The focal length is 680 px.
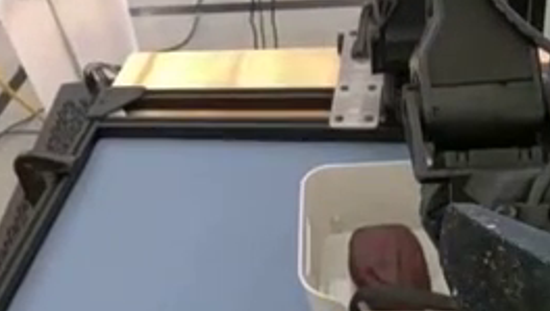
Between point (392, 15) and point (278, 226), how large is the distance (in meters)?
0.226

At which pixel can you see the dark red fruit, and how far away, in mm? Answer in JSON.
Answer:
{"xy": [388, 261], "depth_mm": 550}

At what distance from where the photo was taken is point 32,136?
2243 mm

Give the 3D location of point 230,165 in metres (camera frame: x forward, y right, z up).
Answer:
(0.744, -0.051, -0.011)

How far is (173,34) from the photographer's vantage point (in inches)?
101.82

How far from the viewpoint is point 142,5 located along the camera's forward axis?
2.775 m

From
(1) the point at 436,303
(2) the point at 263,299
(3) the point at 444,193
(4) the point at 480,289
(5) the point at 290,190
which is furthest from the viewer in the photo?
(5) the point at 290,190

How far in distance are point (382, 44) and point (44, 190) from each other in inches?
15.87

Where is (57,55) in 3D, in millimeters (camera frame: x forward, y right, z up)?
(2006, -676, 309)

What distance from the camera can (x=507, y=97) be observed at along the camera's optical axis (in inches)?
15.28

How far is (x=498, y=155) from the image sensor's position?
0.385 meters

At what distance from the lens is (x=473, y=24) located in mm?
393

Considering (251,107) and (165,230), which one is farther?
(251,107)

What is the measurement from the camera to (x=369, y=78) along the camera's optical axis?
79.3cm

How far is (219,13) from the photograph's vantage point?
2637 millimetres

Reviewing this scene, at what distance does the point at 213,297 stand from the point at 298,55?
36.3 cm

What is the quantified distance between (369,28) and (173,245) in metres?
0.347

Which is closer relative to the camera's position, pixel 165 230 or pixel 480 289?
pixel 480 289
